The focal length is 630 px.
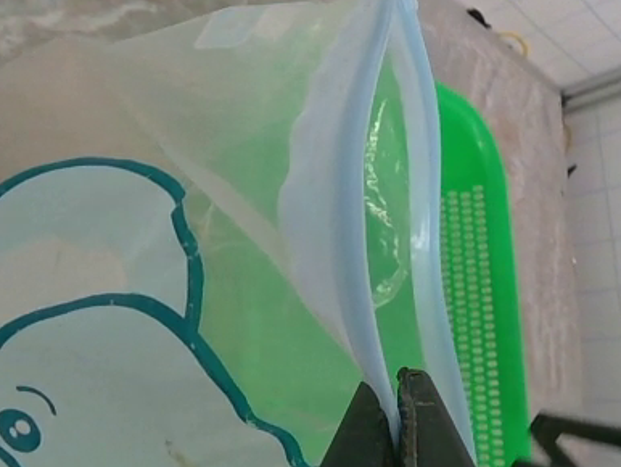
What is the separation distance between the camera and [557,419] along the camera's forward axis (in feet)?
1.059

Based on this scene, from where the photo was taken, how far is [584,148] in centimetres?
90.9

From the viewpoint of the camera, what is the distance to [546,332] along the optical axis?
0.716 meters

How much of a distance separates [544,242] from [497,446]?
0.352 meters

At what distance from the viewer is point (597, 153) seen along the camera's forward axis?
891mm

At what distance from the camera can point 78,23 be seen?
0.403 metres

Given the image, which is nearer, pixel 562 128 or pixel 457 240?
pixel 457 240

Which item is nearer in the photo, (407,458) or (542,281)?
(407,458)

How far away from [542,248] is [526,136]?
0.146 m

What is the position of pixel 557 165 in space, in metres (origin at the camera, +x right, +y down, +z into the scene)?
(0.337, -0.093, 0.824)

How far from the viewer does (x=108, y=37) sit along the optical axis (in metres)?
0.415

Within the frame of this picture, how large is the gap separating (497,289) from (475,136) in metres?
0.128

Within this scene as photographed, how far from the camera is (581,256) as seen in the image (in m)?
0.873

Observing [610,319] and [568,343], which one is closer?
[568,343]

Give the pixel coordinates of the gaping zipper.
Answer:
(357, 234)

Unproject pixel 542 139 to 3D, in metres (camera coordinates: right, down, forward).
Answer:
(0.311, -0.125, 0.809)

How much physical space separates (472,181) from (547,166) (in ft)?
1.076

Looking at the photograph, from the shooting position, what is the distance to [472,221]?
520mm
